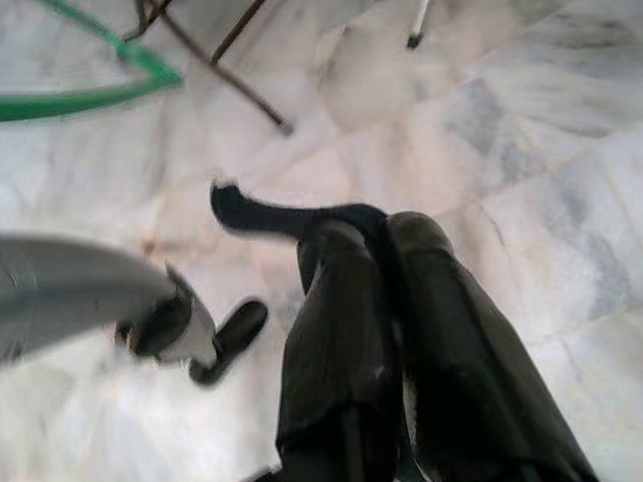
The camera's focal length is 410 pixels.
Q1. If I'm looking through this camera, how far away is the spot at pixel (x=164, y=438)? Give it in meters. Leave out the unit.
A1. 0.763

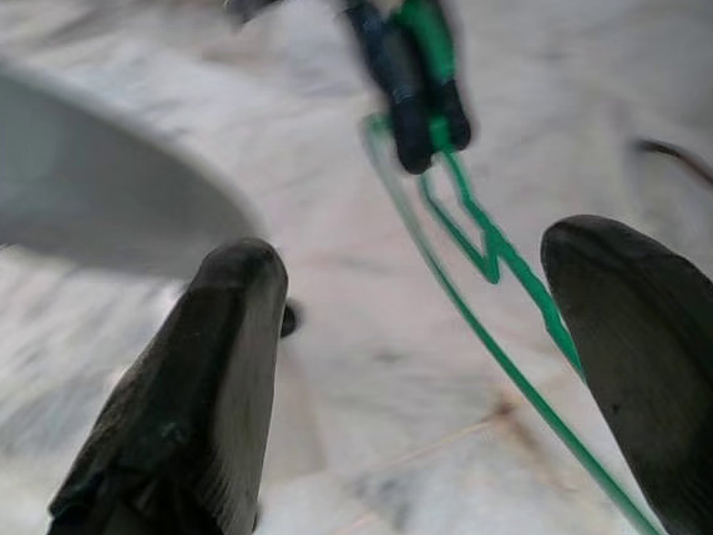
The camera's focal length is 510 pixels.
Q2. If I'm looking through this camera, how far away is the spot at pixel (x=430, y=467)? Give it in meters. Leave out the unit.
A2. 0.806

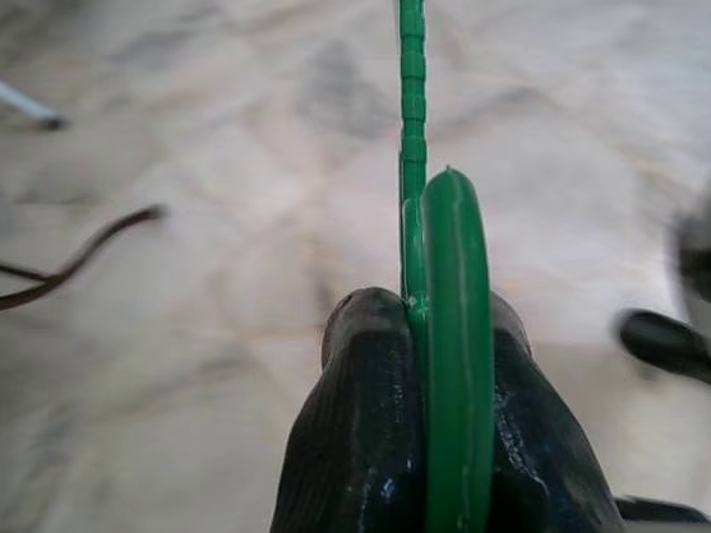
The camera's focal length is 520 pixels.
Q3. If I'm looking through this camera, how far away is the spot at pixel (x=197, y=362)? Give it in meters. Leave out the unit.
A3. 0.865

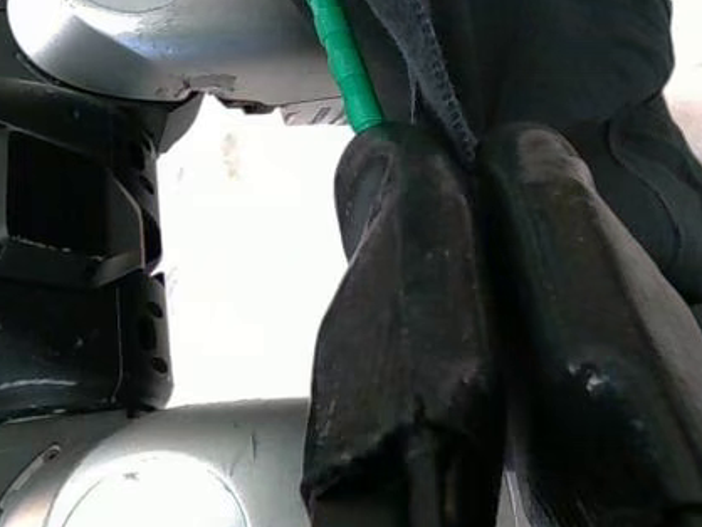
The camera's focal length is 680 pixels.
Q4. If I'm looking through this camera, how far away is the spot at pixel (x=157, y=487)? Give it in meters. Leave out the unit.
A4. 0.178

